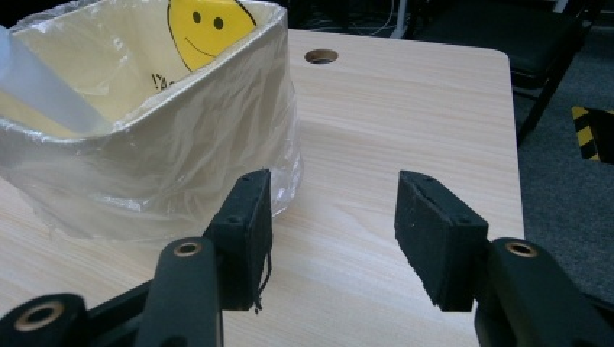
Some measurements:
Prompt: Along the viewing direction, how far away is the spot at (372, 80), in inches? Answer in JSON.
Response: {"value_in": 16.1}

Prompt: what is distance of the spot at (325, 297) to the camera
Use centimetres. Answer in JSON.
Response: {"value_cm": 21.6}

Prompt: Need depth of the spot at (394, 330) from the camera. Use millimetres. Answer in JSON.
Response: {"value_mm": 199}

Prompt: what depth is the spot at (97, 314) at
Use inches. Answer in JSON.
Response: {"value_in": 2.3}

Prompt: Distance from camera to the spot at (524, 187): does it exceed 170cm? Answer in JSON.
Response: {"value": false}

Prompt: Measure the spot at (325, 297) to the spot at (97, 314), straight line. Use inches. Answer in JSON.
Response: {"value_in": 6.9}

